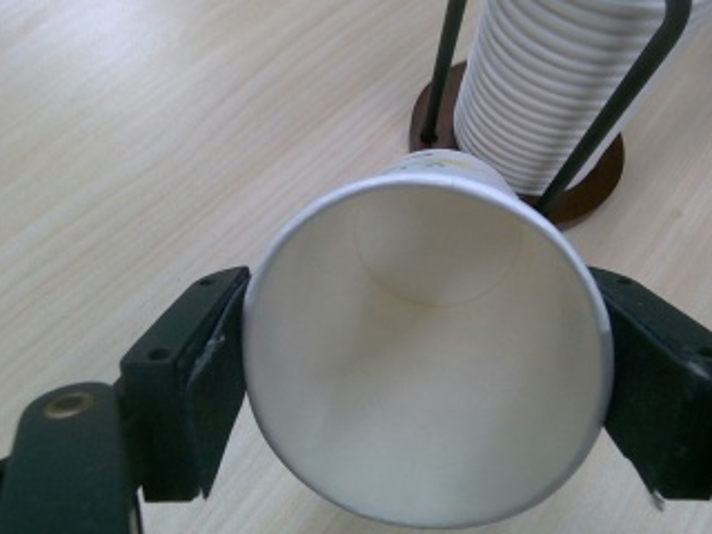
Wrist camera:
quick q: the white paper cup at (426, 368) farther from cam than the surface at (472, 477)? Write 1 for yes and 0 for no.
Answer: 1
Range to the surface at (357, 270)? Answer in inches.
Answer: 5.8 in from the camera.
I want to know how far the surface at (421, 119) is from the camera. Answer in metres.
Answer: It's 0.243 m away.
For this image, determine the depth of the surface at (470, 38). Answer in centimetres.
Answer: The depth is 28.2 cm.
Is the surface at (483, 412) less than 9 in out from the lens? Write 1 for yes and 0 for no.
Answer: 1
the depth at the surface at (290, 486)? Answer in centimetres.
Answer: Its depth is about 18.4 cm.
